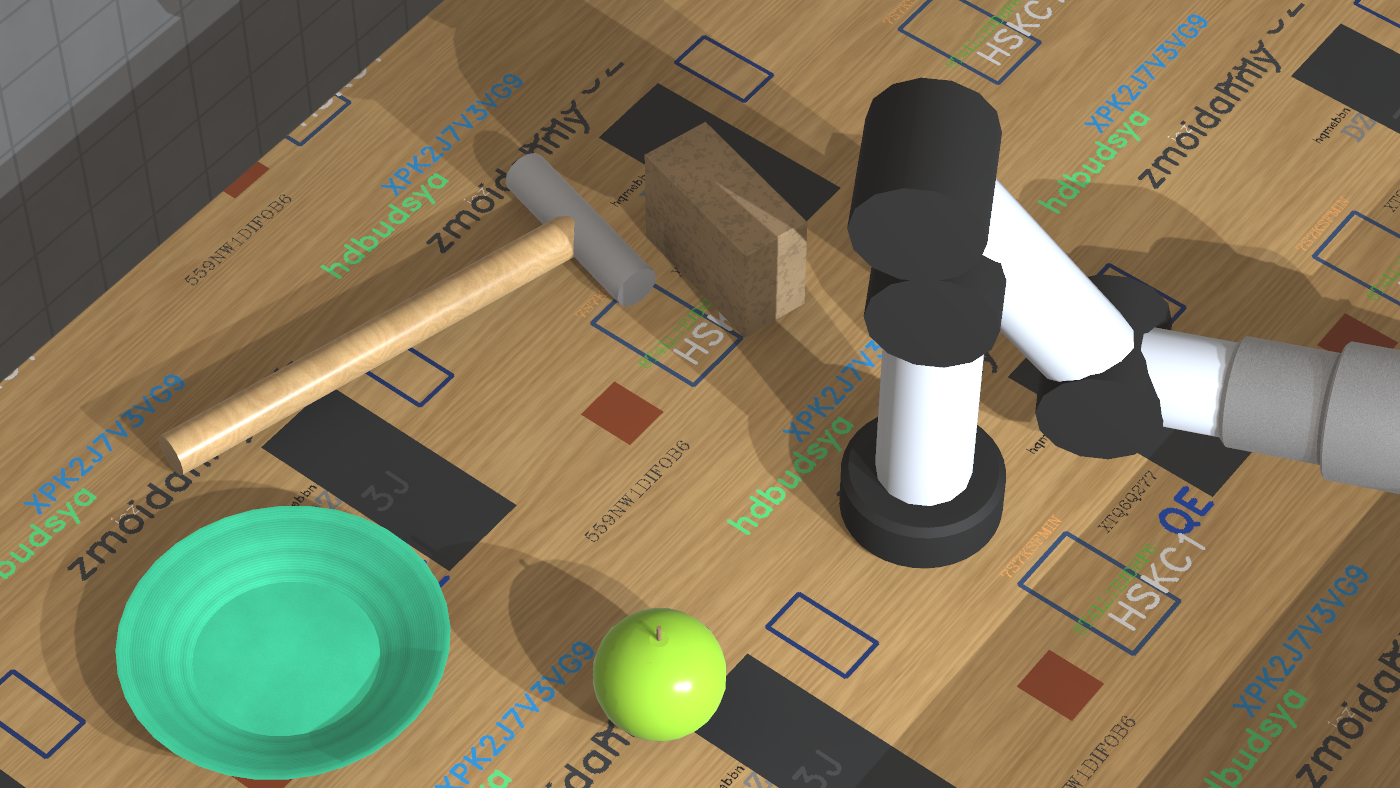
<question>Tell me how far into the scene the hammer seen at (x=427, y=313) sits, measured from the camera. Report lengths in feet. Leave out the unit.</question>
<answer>6.7</answer>
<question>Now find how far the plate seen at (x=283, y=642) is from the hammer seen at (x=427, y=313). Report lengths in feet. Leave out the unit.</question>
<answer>0.7</answer>
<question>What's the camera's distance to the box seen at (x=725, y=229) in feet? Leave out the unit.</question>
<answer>6.6</answer>
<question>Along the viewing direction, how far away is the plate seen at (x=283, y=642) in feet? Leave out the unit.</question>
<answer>6.3</answer>
